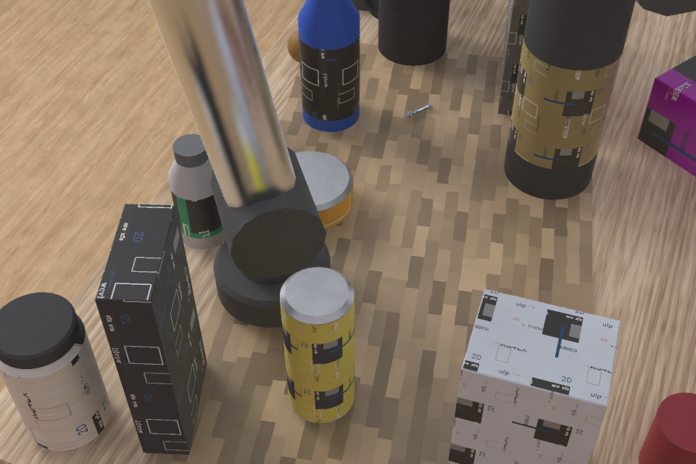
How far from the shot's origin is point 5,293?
193.7 centimetres

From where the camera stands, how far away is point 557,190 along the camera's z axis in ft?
2.948

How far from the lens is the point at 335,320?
2.099 feet

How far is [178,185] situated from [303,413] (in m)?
0.234

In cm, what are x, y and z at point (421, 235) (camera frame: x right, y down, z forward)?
(7.0, 0.3, 87.5)

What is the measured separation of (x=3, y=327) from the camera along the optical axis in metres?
0.648

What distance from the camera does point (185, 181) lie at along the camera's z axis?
0.810m

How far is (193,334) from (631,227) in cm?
43.4

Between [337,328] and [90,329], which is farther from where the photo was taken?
[90,329]

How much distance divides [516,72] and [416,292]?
11.03 inches

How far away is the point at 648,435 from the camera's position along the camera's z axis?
687 mm

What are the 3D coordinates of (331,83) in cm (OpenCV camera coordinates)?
(-1.7, -15.1, 93.5)

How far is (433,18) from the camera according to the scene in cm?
102.2

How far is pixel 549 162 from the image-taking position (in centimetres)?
87.4

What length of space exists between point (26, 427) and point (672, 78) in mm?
675

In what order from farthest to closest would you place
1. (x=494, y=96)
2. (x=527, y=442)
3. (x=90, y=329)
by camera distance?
(x=494, y=96) > (x=90, y=329) > (x=527, y=442)
